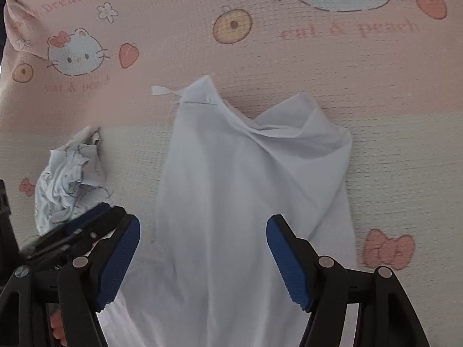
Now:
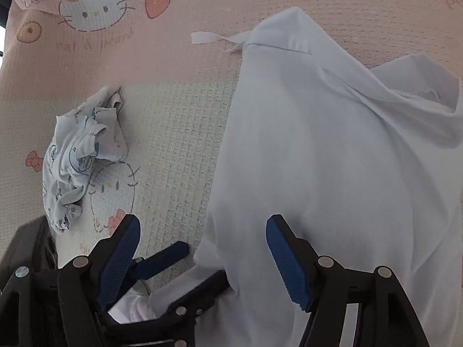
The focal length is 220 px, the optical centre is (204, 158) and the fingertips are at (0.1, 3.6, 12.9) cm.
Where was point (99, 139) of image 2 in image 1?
[84, 169]
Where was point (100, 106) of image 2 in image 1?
[84, 143]
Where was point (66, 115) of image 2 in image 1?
[58, 150]
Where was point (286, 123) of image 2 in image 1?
[205, 154]
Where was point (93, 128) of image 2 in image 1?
[80, 160]
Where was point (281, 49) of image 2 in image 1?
[201, 103]
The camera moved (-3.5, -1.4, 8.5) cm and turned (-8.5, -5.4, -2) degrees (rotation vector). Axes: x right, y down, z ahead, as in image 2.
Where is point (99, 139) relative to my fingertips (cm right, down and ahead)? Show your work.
Match in image 1: (84, 169)
Lens distortion: too large to triangulate
Depth ≈ 25.4 cm
Right of the camera ≈ -13.2 cm
Down from the camera ≈ -2.5 cm
From the fingertips = (right, down, depth) − fingertips = (-13.2, -2.5, 25.4) − (0.1, 3.6, 12.9) = (-13.3, -6.1, 12.5) cm
Between the fingers? no
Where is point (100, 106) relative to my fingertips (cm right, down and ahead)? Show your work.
Match in image 1: (84, 143)
Lens distortion: too large to triangulate
Depth ≈ 30.7 cm
Right of the camera ≈ -16.1 cm
Down from the camera ≈ -8.2 cm
From the fingertips = (right, down, depth) − fingertips = (-16.1, -8.2, 30.7) − (0.1, 3.6, 12.9) = (-16.2, -11.8, 17.8) cm
Between the fingers? no
